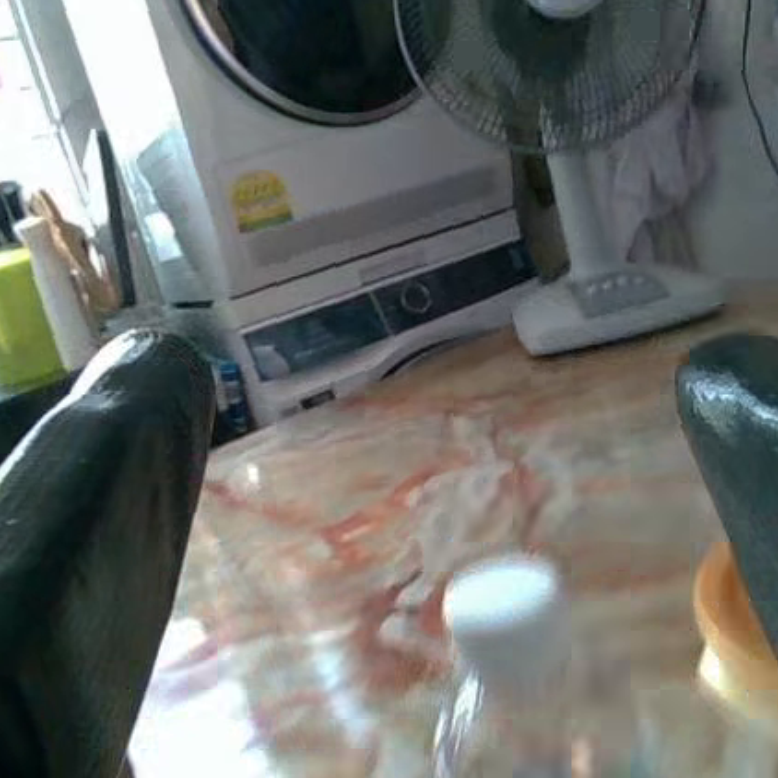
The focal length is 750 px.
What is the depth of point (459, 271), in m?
1.277
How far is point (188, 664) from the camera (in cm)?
44.0
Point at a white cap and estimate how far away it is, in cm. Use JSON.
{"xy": [507, 616], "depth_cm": 17.1}
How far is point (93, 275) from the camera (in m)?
1.154
